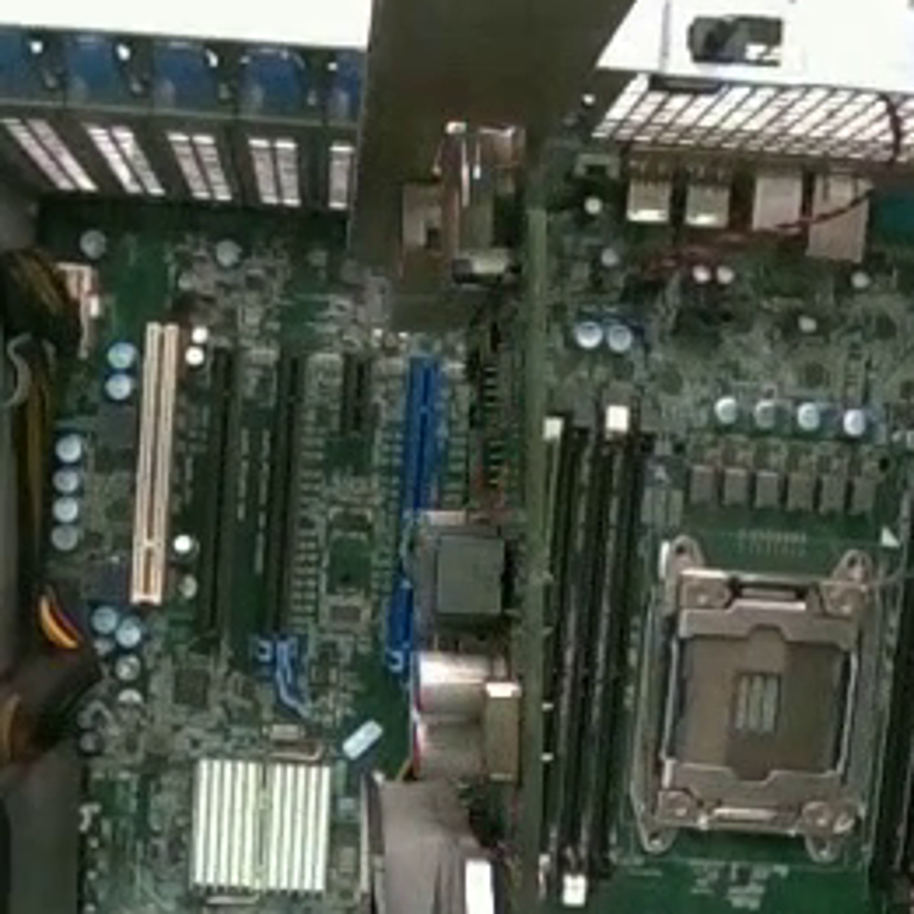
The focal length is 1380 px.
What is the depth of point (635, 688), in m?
0.442
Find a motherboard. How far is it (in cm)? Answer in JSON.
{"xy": [642, 541], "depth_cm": 43.9}
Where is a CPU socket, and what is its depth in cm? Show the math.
Pixel: (751, 744)
Opposite edges: (744, 830), (768, 579)
Apparent size = √((768 − 744)² + (830 − 579)²) = 252 px
Actual size ≈ 8.1 cm
Distance = focal length × actual size ÷ apparent size = 1380 × 8.1 ÷ 252 = 44.4 cm
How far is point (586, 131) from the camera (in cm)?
32.7
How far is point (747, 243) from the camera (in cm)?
42.0
